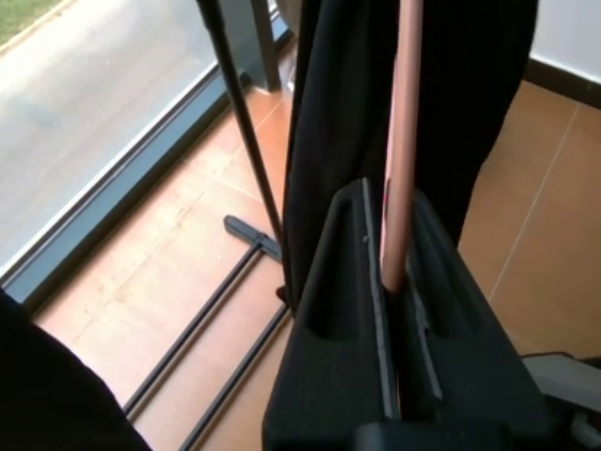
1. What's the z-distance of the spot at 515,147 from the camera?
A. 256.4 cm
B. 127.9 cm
B. 127.9 cm
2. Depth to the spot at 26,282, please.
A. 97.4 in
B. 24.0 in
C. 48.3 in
C. 48.3 in
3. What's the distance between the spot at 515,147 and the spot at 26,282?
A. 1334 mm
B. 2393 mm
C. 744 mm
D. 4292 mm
A. 1334 mm
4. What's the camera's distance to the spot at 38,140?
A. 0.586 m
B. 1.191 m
B. 1.191 m
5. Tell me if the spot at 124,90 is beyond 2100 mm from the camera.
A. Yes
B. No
B. No
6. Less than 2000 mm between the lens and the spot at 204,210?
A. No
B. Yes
B. Yes
